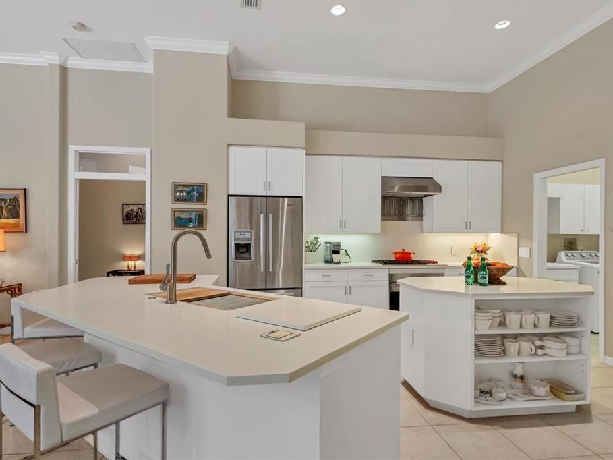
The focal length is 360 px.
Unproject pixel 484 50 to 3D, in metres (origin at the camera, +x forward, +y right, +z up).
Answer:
(4.29, 2.09, 2.11)

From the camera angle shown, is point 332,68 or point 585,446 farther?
point 332,68

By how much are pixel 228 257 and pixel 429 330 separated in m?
2.38

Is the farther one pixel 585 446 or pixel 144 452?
pixel 585 446

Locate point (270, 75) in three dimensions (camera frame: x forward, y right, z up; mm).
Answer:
(4866, -495, 2093)

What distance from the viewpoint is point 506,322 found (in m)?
2.58

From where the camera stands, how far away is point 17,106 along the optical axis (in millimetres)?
4297

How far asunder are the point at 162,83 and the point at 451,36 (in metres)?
3.23

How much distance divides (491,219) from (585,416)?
2.88 metres

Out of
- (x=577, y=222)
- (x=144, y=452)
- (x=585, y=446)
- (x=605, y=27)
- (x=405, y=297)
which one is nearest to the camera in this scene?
(x=144, y=452)

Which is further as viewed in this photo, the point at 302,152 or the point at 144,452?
the point at 302,152

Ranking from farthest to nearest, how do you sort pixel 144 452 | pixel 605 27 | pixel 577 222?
pixel 577 222, pixel 605 27, pixel 144 452

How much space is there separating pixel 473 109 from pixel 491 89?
0.37 metres

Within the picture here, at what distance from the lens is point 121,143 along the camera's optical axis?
4.45 m

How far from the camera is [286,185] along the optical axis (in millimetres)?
4231

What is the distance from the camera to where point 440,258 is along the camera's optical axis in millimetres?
5251

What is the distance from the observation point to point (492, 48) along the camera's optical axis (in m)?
4.24

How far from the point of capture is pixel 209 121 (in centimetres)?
410

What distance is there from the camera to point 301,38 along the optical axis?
3.99 meters

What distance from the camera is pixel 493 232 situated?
4.99 metres

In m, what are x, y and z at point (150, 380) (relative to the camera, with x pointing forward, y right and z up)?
(1.50, -0.65, -0.63)

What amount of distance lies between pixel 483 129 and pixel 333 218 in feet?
9.00

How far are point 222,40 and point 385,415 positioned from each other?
159 inches
